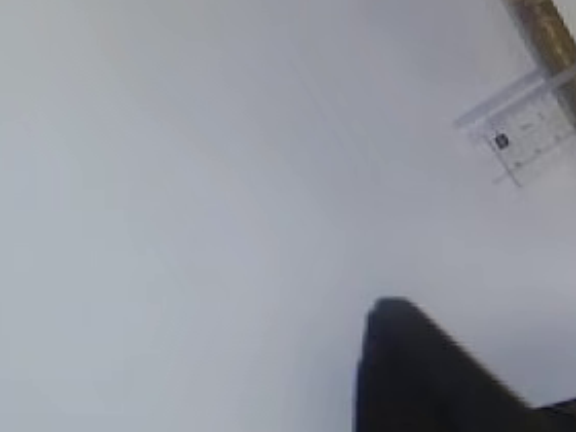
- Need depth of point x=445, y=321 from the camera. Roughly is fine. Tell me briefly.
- The camera is 42cm from point x=445, y=321.
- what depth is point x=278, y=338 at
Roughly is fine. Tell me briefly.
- It's 40cm away.
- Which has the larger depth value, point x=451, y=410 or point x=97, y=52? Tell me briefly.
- I think point x=97, y=52.
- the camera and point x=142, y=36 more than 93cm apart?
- no
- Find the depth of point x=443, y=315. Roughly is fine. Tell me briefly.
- The depth is 42cm.
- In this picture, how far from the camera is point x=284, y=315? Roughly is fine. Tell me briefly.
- Maybe 41cm.
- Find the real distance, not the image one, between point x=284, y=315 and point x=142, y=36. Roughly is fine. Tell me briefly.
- approx 12cm
